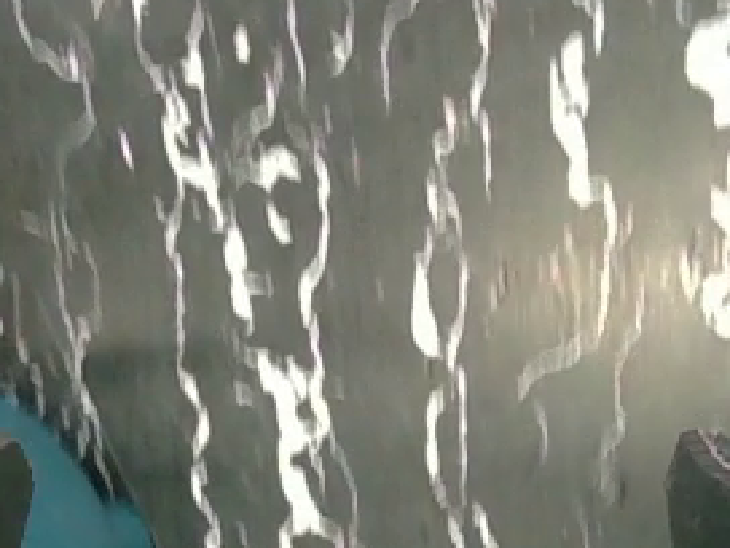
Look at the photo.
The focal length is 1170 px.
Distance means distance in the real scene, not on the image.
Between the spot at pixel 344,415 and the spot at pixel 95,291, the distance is 11.1 cm.
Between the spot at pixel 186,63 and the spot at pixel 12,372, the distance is 13.8 cm.
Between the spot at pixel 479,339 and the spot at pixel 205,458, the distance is 11.2 cm.
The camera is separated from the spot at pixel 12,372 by 45.7 cm.
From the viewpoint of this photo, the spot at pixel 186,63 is 44.3 cm away.
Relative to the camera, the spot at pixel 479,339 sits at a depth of 40.0 cm.
